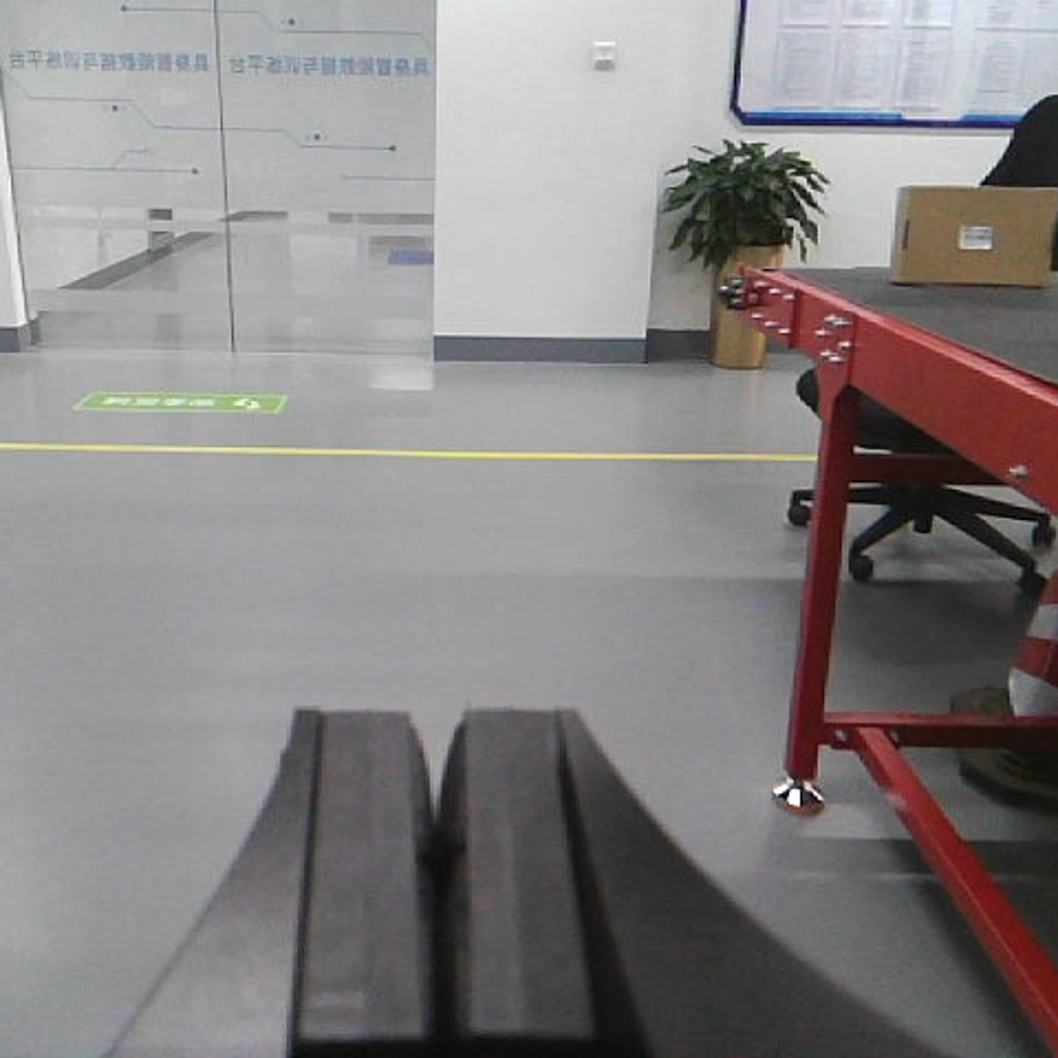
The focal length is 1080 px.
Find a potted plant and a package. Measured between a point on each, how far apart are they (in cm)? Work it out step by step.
Potted plant: pixel (741, 195), depth ≈ 441.1 cm
Package: pixel (944, 243), depth ≈ 177.5 cm
Difference in the image plane ≈ 90.7 cm
Depth difference = 441.1 - 177.5 = 263.6 cm
Distance = sqrt(difference in the image plane^2 + depth difference^2) = sqrt(90.7^2 + 263.6^2) = 278.8 cm
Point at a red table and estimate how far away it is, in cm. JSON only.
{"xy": [922, 375], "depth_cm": 129.2}
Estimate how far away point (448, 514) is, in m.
2.914
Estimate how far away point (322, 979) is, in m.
0.079
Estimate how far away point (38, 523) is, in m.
2.811
